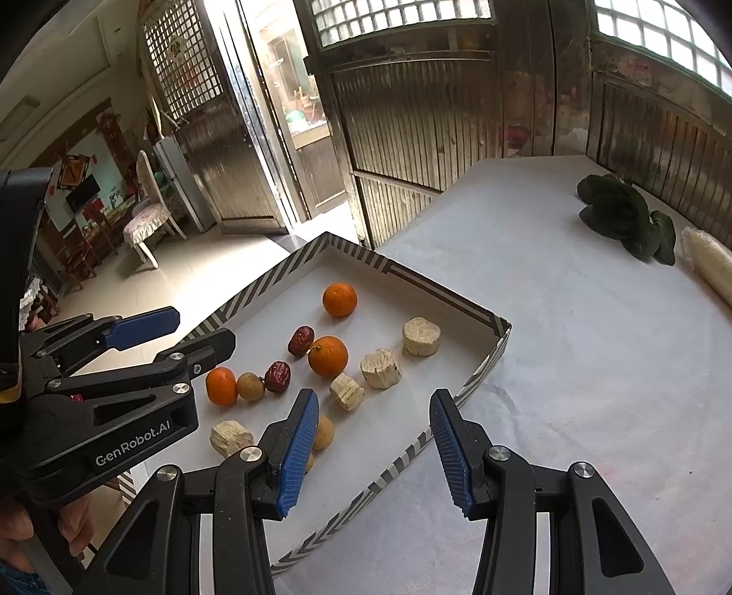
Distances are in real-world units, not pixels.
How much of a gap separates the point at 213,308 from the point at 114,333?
1649mm

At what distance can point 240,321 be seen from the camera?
0.294 meters

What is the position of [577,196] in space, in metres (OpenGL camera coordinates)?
(0.335, 0.171, -0.363)

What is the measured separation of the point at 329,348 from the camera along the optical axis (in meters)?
0.223

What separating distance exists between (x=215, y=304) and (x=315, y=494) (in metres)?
1.691

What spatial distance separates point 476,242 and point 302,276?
0.204m

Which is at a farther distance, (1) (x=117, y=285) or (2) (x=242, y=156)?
(1) (x=117, y=285)

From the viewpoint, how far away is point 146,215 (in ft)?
6.776

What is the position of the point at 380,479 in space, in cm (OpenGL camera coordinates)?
(0.8, -10.2, -14.4)

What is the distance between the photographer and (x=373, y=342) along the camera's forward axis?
0.250 m

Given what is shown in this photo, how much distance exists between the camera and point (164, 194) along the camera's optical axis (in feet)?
7.598

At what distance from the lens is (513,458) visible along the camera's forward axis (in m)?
0.068

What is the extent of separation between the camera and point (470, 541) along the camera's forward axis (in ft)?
0.420

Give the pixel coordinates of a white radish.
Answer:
(721,270)

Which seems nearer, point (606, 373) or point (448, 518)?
point (448, 518)

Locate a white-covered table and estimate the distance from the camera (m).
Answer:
[582, 365], 0.192 m

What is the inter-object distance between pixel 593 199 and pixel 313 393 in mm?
431

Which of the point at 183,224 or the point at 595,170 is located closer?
the point at 595,170

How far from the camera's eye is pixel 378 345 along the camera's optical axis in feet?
0.811
